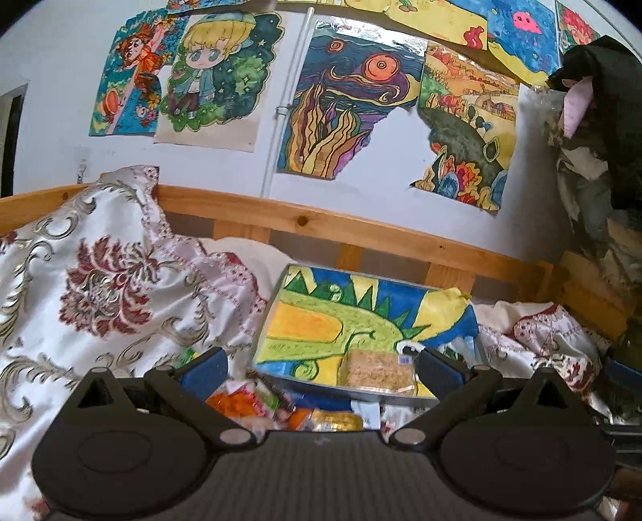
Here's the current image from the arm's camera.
1. Quick one: the surface at (445, 83) nearer the lens than the surface at (129, 176)? Answer yes or no.
No
2. Say how far the surface at (441, 70) is from the surface at (307, 178). No need to be exact.
40 cm
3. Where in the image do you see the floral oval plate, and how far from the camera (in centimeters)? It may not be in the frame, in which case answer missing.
missing
4. how far between the surface at (479, 152) and the dinosaur drawing at (321, 317)
No need to be exact. It may not be in the frame, in which case answer missing.
50 cm
